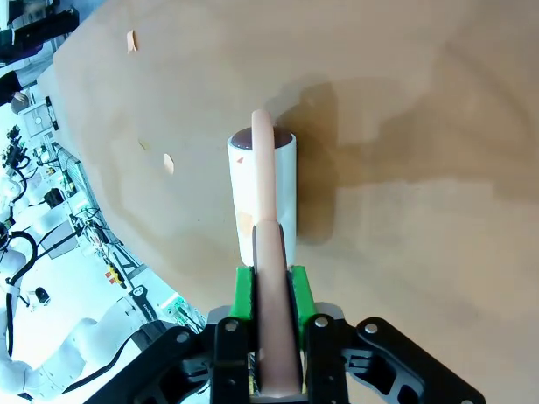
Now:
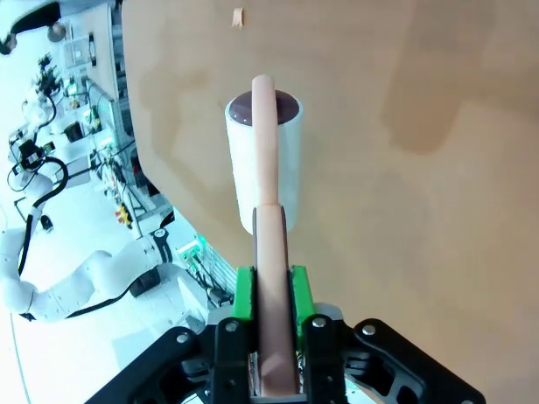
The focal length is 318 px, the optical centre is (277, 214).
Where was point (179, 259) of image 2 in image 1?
[164, 314]
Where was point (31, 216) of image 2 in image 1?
[9, 294]
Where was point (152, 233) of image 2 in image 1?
[131, 293]
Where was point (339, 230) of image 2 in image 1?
hidden
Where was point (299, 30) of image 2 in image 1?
[185, 32]
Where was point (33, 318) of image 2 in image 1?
[31, 397]
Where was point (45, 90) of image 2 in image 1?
[12, 163]
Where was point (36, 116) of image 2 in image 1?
[7, 190]
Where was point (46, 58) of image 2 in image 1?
[15, 130]
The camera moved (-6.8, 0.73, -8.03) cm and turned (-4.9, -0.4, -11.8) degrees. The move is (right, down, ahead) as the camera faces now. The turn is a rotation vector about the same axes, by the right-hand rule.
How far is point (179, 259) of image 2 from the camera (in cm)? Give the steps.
Same point in image 1: (164, 314)
Lens distortion: too large to triangulate
Depth by eye ≈ 104.0 cm
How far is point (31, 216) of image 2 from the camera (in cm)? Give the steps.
Same point in image 1: (9, 294)
Lens distortion: too large to triangulate
Depth by eye ≈ 82.8 cm
